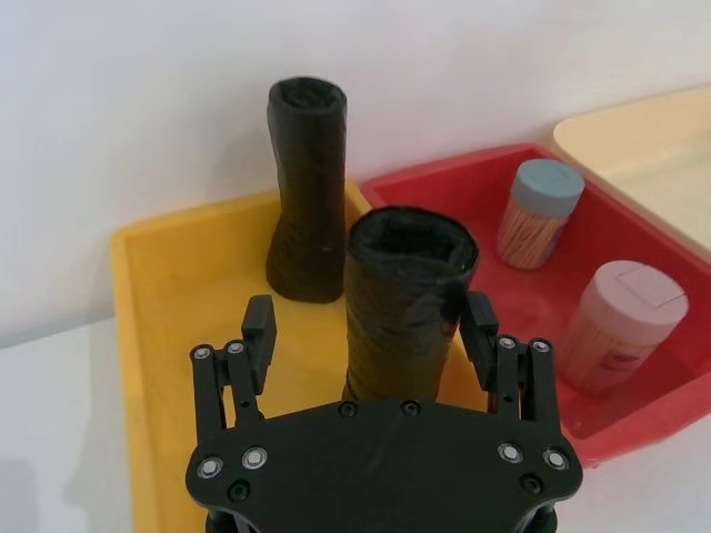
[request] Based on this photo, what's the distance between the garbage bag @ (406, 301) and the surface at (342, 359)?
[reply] Roughly 17.2 centimetres.
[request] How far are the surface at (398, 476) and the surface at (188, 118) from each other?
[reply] Roughly 24.9 centimetres.
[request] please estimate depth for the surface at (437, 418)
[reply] Roughly 11.3 centimetres.
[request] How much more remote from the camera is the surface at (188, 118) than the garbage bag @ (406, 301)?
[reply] Roughly 11.7 centimetres.
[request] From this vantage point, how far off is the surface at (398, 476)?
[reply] Roughly 9.8 centimetres.
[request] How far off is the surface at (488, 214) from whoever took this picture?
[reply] Roughly 43.9 centimetres.
